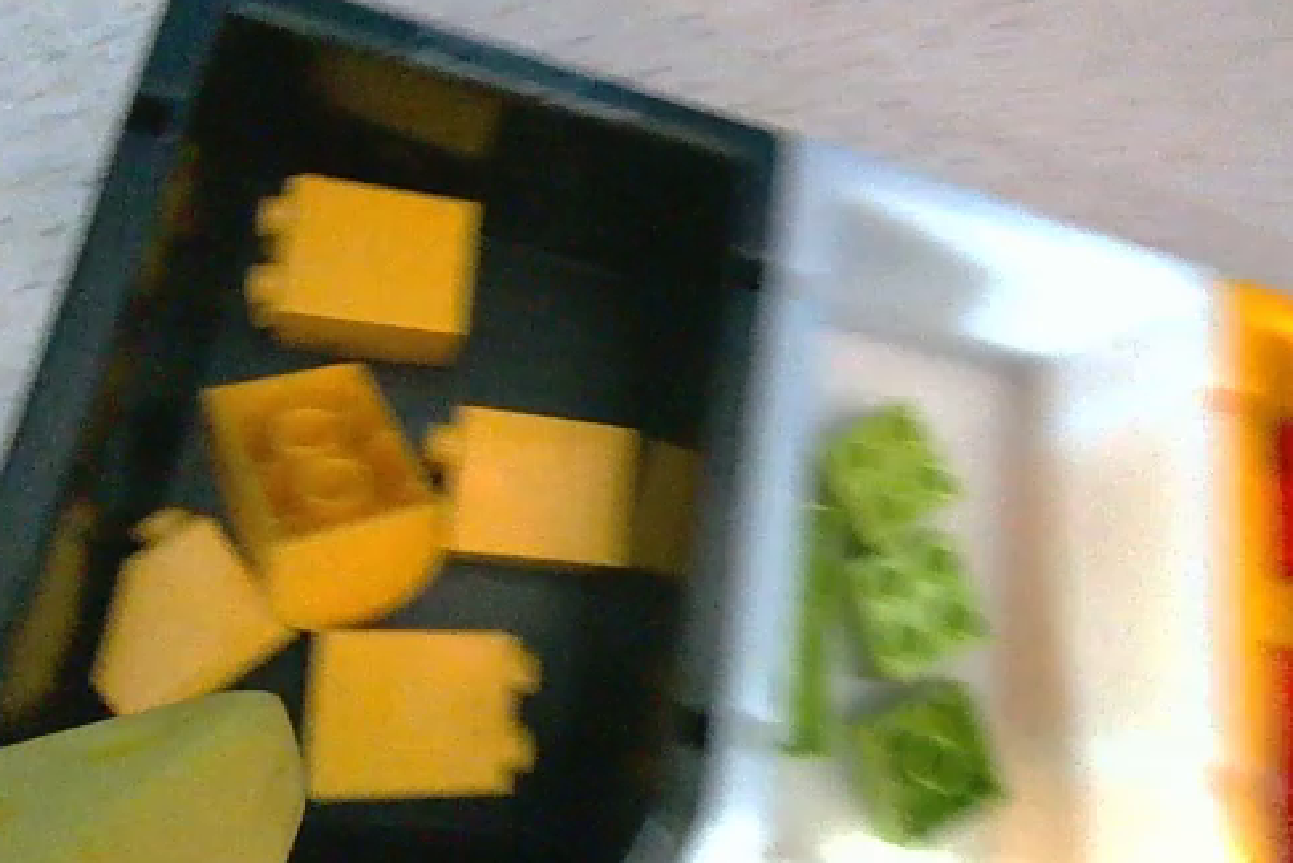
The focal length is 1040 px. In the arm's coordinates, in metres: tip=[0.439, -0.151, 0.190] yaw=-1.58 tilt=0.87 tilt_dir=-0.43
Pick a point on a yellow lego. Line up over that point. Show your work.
Yellow lego: pixel (367, 274)
Spot straight below the gripper: (514, 717)
Gap right in the picture ≈ -0.039 m
Gap up in the picture ≈ 0.093 m
Picture right, in the arm's axes = (cos(yaw), sin(yaw)) = (cos(-1.58), sin(-1.58)) = (-0.009, -1.000)
Picture up, in the arm's axes = (-sin(yaw), cos(yaw)) = (1.000, -0.009)
Move = gap right × picture right + gap up × picture up = -0.039 × (-0.009, -1.000) + 0.093 × (1.000, -0.009) = (0.093, 0.038) m
New position = tip + move = (0.439, -0.151) + (0.093, 0.038) = (0.532, -0.113) m
Distance to move = √(0.093² + 0.038²) = 0.100 m
Lined up already (within 0.02 m)? 0.100 ≥ 0.02, so no
